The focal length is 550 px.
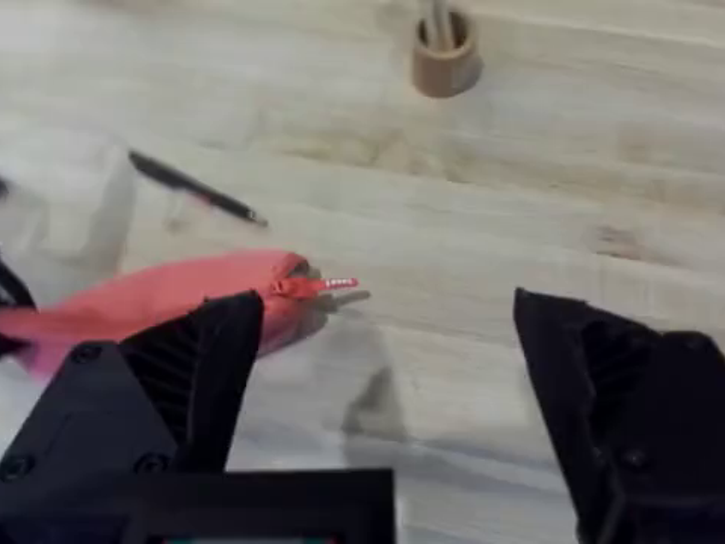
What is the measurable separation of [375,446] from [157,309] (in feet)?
0.63

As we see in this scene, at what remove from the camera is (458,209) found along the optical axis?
48.0cm

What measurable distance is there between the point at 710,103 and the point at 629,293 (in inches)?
8.01

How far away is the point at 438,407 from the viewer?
435 mm

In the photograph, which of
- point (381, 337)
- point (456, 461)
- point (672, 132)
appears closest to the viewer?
point (456, 461)

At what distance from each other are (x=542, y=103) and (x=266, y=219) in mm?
275

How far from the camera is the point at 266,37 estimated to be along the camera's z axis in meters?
0.55

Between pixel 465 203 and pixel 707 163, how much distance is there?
21.7 cm

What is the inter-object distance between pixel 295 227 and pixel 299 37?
201 mm

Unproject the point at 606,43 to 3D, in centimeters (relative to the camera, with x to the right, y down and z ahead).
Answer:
(23.4, -22.0, 51.7)

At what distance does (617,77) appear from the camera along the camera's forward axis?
50.6 cm

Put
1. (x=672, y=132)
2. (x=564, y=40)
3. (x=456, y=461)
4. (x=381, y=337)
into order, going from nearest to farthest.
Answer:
(x=456, y=461)
(x=381, y=337)
(x=672, y=132)
(x=564, y=40)

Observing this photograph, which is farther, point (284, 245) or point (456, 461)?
point (284, 245)

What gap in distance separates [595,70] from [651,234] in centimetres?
16.8

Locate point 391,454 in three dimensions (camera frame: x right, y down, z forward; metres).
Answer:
(0.023, 0.141, 0.428)

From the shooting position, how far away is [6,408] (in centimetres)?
45.9

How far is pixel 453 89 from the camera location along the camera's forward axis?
503 millimetres

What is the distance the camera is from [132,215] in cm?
50.1

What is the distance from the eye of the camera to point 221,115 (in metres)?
0.52

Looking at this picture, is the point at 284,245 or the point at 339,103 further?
the point at 339,103

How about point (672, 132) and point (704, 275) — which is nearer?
point (704, 275)

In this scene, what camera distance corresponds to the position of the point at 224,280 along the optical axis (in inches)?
16.25

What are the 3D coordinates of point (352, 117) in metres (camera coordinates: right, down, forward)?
(-0.009, -0.145, 0.514)
